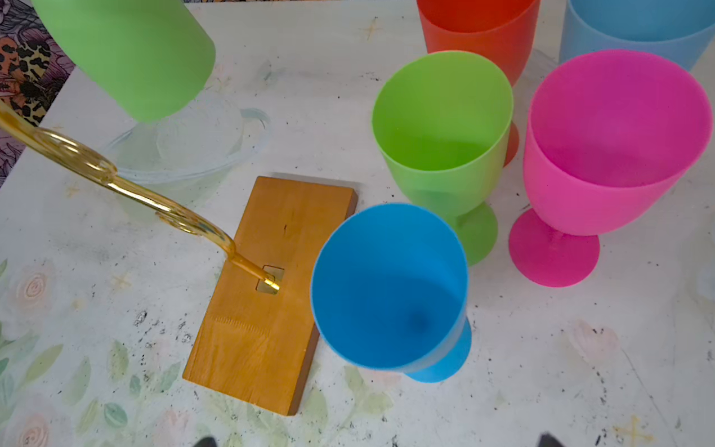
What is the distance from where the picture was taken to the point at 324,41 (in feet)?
1.72

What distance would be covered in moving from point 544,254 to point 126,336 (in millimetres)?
448

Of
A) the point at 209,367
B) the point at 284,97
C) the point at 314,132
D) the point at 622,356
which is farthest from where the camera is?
the point at 284,97

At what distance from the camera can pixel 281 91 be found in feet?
1.68

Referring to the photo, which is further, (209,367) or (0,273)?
(0,273)

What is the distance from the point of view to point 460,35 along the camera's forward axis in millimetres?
241

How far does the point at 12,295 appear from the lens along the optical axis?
51.4 cm

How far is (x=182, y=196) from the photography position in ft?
1.61

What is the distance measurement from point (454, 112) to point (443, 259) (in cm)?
10.6

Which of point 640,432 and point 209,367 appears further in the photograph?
point 209,367

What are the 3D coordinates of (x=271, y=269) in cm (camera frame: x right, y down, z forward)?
(-8.6, 4.5, 38.6)

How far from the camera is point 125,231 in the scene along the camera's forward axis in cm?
49.8

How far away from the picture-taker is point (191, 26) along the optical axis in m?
0.26

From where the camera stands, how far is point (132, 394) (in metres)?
0.40

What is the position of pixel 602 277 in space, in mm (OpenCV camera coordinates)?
(209, 44, 310)

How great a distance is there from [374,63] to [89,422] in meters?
0.49

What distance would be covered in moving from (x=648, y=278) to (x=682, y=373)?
0.07 meters

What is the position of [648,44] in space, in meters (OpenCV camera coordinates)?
(0.156, -0.089, 0.199)

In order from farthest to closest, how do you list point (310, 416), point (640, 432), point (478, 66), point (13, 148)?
point (13, 148)
point (310, 416)
point (640, 432)
point (478, 66)

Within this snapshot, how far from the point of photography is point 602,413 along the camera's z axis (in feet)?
0.90

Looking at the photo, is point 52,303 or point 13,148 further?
point 13,148

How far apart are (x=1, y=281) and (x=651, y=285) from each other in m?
0.76

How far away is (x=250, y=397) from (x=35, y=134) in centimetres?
24.3
